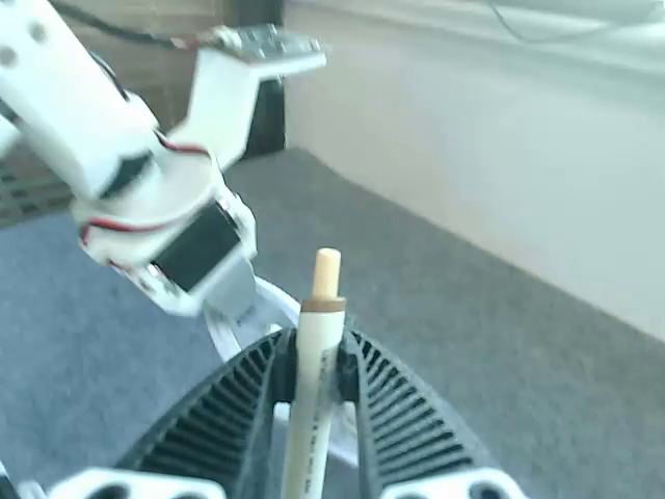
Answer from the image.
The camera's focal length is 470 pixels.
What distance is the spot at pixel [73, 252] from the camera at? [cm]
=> 56.5
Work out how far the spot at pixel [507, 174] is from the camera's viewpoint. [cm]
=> 54.4
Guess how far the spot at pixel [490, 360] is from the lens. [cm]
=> 44.8
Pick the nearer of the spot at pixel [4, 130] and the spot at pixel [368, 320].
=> spot at pixel [4, 130]
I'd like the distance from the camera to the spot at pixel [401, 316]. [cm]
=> 49.4
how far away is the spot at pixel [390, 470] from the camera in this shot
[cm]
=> 8.1
